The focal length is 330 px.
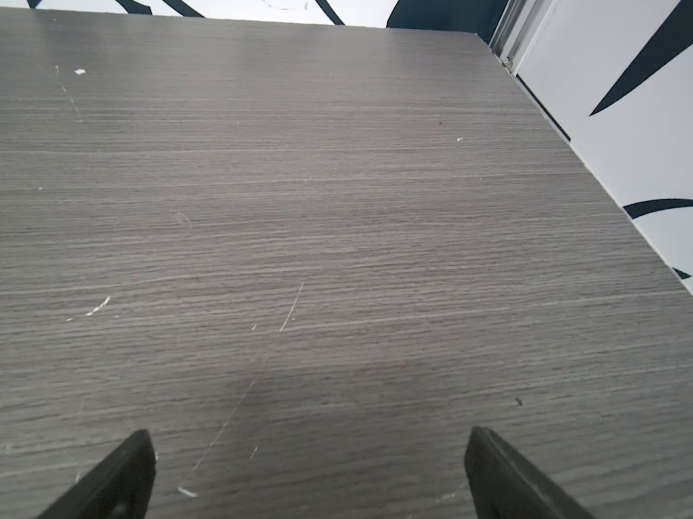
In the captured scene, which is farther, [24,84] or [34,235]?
[24,84]

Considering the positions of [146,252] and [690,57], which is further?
[690,57]

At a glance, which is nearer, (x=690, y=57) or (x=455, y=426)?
(x=455, y=426)

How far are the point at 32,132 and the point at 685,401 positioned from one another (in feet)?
1.366

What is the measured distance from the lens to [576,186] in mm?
269

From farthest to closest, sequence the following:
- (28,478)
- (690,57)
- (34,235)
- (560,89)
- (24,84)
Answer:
(560,89), (690,57), (24,84), (34,235), (28,478)

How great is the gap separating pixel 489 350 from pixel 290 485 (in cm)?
11.2

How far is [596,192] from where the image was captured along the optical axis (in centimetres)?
26.8

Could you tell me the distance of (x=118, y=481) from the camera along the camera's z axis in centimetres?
7.5

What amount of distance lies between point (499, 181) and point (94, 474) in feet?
0.896

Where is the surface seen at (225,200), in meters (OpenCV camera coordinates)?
(-0.077, -0.035, 0.199)

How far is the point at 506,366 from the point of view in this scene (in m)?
0.169

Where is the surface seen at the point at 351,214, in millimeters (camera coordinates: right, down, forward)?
(2, -27, 210)

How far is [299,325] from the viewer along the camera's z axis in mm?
161

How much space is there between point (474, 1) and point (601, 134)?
0.672 ft

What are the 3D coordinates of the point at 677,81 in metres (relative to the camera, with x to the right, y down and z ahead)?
(0.276, -0.139, 0.297)

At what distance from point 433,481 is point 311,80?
0.300 meters

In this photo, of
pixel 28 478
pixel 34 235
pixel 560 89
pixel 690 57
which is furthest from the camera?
pixel 560 89

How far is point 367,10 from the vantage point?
15.09 inches

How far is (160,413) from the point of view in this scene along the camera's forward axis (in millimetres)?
130

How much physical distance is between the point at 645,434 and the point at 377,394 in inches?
4.94

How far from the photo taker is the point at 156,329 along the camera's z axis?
14.8cm

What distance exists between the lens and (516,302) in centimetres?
19.3
